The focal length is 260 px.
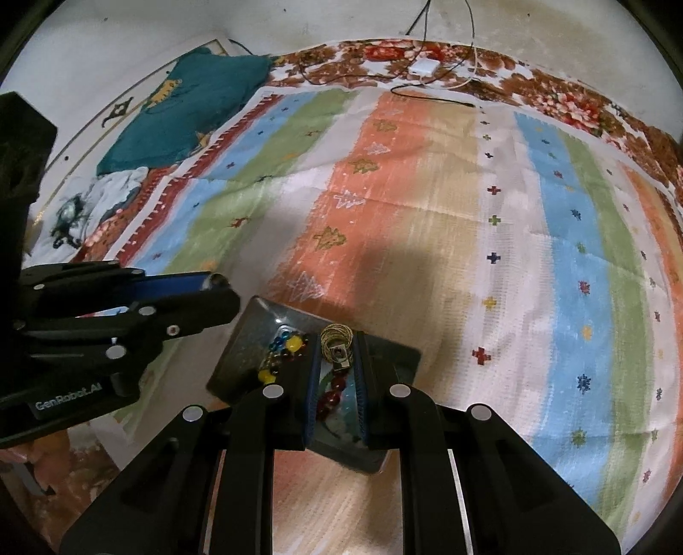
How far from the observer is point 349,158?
38.0 cm

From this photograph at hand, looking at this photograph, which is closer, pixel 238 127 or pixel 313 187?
pixel 313 187

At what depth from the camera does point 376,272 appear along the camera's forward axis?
0.901 feet

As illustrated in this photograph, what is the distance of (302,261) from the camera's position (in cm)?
29.7

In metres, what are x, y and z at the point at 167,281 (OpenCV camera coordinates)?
(-0.088, 0.001, 0.113)

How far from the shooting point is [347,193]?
1.129 feet

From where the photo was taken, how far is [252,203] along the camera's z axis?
363 millimetres

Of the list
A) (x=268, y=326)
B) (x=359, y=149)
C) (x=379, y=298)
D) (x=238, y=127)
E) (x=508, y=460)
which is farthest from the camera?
(x=238, y=127)

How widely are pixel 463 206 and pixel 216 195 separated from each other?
379mm

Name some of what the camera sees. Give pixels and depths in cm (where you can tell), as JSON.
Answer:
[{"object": "steel tray", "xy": [386, 351], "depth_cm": 17.1}, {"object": "gold coil ring", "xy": [335, 335]}, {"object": "beads", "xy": [290, 343], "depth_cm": 22.7}]

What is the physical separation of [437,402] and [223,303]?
0.185 meters

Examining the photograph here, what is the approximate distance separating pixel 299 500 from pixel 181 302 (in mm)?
186

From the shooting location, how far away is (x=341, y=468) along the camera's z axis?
0.587ft

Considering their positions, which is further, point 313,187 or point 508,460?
point 313,187

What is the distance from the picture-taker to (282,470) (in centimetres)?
17.9

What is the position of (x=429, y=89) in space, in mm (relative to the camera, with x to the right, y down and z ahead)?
(221, -471, 497)

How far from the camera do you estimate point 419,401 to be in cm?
7.3

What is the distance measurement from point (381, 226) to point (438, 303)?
0.378 feet
